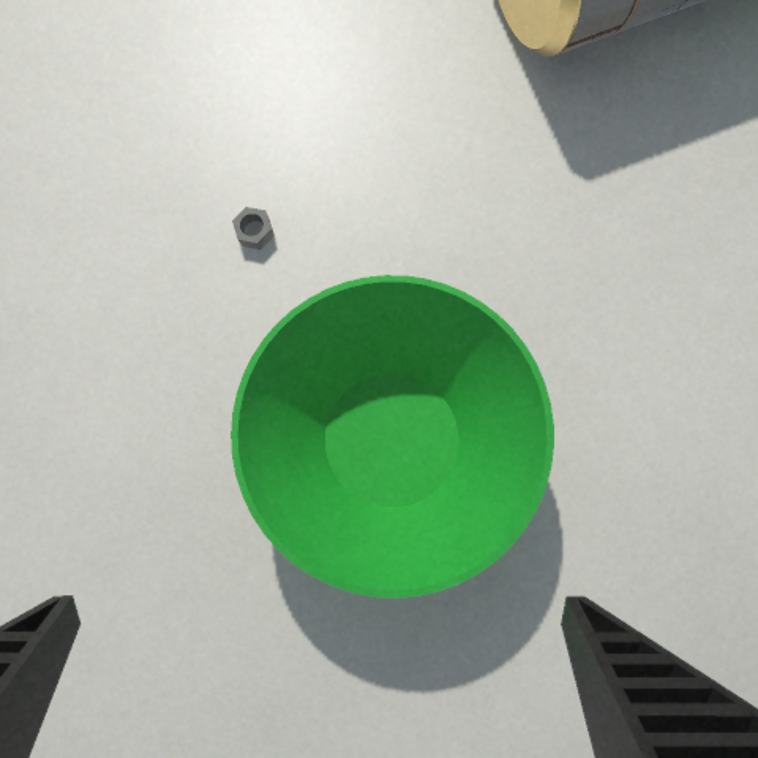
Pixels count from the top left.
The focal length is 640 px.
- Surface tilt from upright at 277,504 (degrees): 30°
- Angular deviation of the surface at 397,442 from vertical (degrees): 90°
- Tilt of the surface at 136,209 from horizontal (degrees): 0°
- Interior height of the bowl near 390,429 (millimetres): 34 mm
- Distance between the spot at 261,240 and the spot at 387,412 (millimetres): 77 mm
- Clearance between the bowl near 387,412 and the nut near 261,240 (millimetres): 47 mm
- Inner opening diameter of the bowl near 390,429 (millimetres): 91 mm
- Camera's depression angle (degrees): 80°
